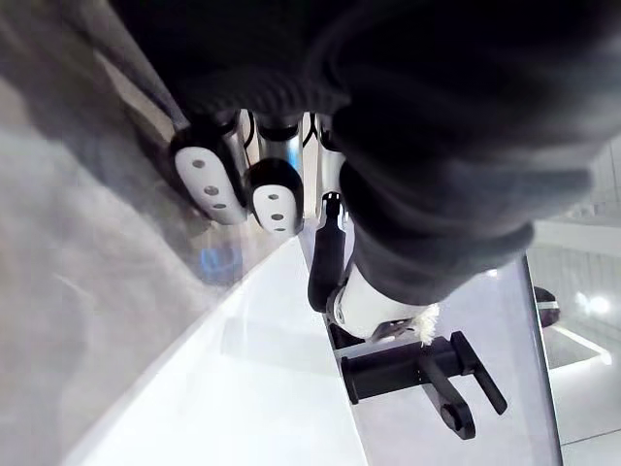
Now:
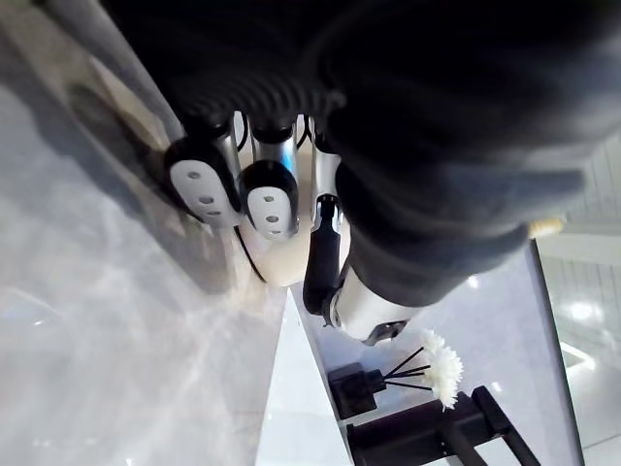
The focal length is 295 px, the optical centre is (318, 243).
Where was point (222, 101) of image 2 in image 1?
on the gripper
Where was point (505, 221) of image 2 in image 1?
on the gripper
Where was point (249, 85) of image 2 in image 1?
on the gripper
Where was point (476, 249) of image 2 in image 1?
on the gripper
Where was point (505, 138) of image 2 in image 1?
on the gripper
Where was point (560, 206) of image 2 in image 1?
on the gripper
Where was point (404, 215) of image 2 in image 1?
on the gripper
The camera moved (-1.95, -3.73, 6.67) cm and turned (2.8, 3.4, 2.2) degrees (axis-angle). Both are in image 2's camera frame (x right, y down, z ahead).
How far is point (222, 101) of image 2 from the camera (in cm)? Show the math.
In image 1: it moves with the camera, so can't triangulate
Estimated depth ≈ 6.6 cm
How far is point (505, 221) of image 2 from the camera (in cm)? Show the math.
In image 1: it moves with the camera, so can't triangulate
Estimated depth ≈ 6.2 cm
